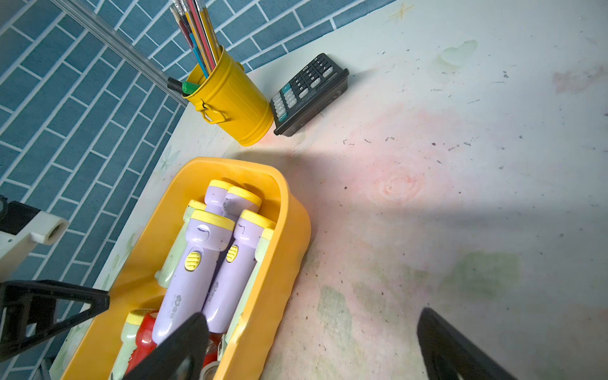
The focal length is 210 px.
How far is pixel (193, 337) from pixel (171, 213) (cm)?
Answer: That's roughly 26.5 cm.
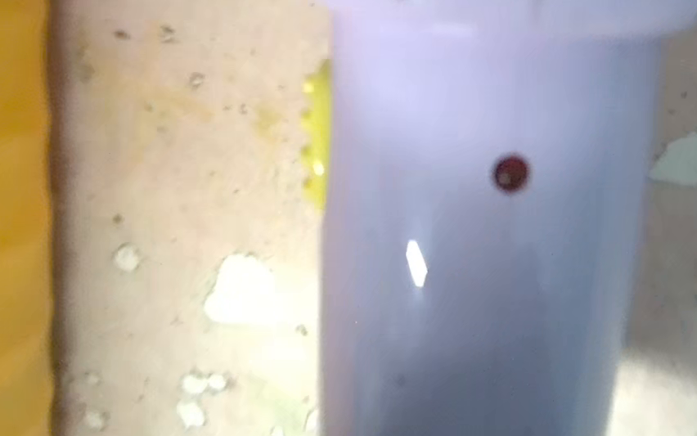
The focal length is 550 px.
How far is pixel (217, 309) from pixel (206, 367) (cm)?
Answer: That's roughly 1.6 cm.
